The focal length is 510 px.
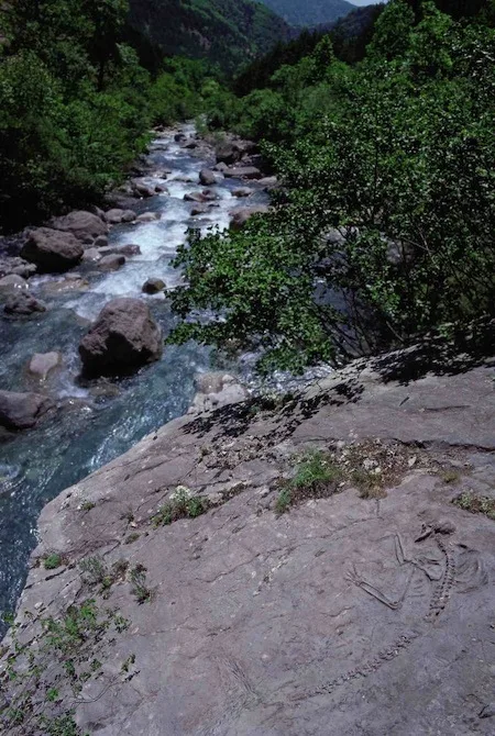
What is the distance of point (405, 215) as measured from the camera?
7188 mm

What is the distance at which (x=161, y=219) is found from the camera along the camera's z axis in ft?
67.8

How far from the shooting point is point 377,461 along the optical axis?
5.23 metres

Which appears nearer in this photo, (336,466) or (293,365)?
(336,466)

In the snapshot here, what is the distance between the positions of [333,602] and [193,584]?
58.5 inches

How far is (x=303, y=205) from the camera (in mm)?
7582

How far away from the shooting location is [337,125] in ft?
24.3

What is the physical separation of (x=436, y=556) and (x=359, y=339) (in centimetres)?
545

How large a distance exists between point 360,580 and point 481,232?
522cm

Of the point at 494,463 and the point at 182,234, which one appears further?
the point at 182,234

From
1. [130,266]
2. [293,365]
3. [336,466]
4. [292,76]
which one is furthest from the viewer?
[292,76]

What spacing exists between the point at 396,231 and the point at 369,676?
5859 millimetres

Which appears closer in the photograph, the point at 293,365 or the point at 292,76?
the point at 293,365

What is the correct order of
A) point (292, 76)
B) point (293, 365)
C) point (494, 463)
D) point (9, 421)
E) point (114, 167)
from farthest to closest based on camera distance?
point (292, 76), point (114, 167), point (9, 421), point (293, 365), point (494, 463)

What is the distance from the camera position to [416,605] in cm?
352

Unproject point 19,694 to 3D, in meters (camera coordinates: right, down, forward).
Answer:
(-1.99, 2.86, 4.49)

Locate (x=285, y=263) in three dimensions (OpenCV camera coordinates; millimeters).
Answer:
(533, -1475, 7227)

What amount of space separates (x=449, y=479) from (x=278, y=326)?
300 cm

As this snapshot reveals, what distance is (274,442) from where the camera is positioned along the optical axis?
6.41 meters

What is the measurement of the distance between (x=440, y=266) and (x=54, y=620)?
22.1ft

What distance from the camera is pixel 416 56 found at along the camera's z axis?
1512 centimetres

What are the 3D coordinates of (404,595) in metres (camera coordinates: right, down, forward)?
(1.10, 1.61, 3.62)

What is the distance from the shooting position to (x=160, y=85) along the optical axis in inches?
2028
